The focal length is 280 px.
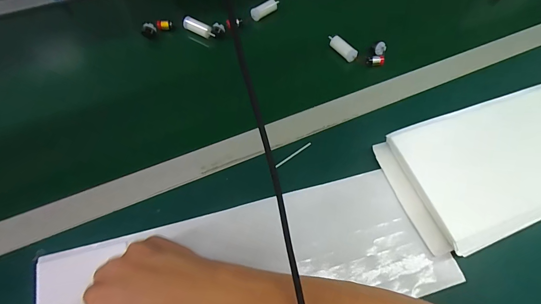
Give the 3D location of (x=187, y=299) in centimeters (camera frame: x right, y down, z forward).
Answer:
(-6.6, 11.8, 23.1)

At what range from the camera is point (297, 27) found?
526 mm

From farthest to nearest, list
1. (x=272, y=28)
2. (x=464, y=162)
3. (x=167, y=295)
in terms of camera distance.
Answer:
(x=272, y=28) > (x=464, y=162) > (x=167, y=295)

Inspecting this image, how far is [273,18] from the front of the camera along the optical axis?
0.526 meters

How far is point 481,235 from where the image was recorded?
30.6cm

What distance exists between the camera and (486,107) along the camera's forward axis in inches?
14.93

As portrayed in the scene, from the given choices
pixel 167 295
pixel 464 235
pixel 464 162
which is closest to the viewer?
pixel 167 295

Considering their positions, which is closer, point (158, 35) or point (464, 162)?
point (464, 162)

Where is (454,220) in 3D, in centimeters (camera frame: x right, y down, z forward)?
(20.0, 7.4, 30.5)

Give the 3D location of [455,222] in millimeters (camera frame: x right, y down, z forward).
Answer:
(201, 76, 304)

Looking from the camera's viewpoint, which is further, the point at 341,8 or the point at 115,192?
the point at 341,8

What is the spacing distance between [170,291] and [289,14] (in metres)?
0.493

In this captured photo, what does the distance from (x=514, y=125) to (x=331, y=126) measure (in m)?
0.246

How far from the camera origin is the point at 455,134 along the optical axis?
371mm

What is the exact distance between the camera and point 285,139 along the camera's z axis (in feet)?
1.345

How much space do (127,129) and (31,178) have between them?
338mm

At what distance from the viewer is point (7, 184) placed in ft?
2.476

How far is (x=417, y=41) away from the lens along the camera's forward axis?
539mm

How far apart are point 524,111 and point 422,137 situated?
0.161m

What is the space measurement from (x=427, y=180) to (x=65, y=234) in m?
0.436

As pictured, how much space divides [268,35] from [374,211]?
1.147 ft

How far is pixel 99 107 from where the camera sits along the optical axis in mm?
955
